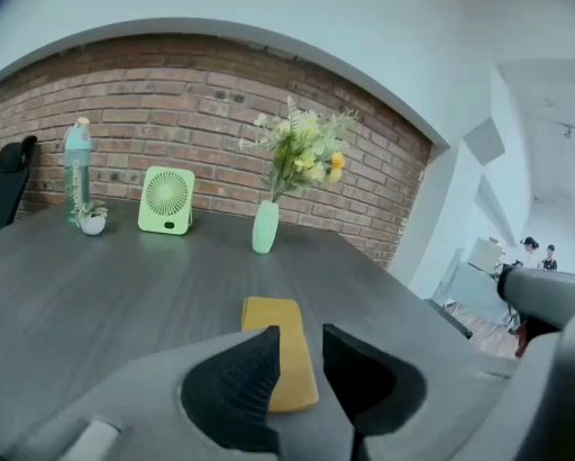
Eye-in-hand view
Looking through the camera, the calculator at <273, 317> is about 0.21 m away.
The front-to-back separation from the spot at <221, 326> back to the spot at <329, 92> is 0.40 m.
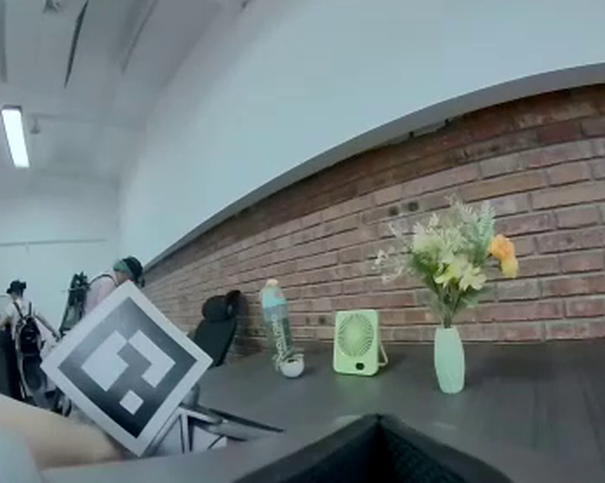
Looking through the camera, the spot at <456, 146> is about 0.68 m away.
The front-to-back separation from the spot at <600, 258> back to the spot at <449, 119> is 0.33 m.
